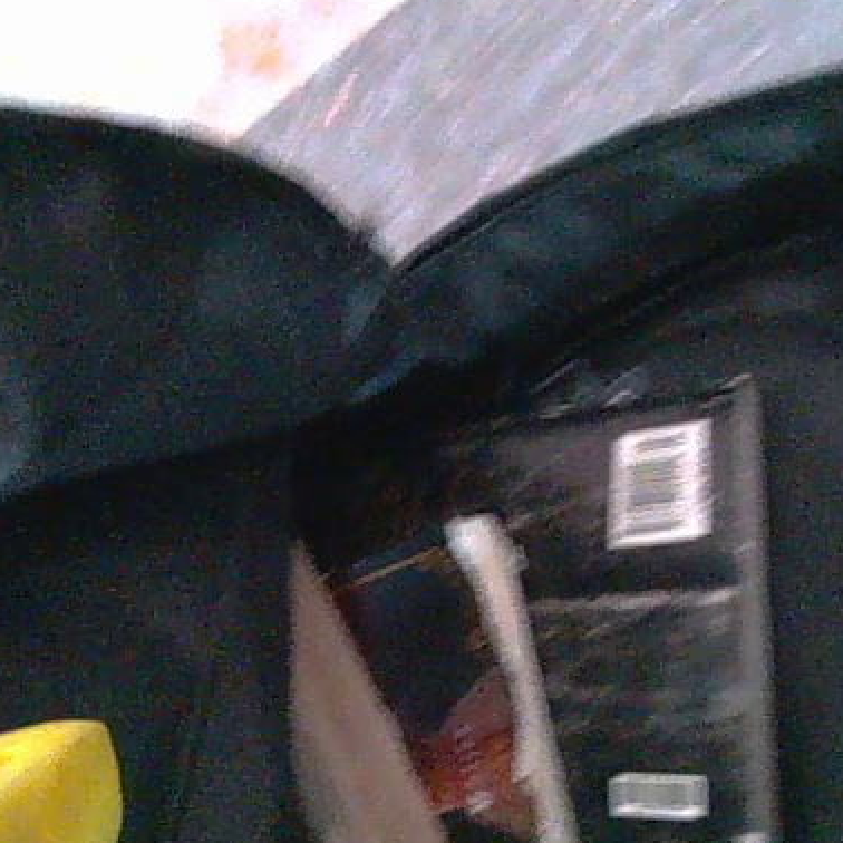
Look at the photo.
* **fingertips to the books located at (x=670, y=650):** 168 mm
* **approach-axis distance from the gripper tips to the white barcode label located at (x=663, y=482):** 171 mm
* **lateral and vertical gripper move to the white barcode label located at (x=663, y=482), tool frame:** 50 mm right and 59 mm down
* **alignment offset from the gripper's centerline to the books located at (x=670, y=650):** 48 mm right and 92 mm down
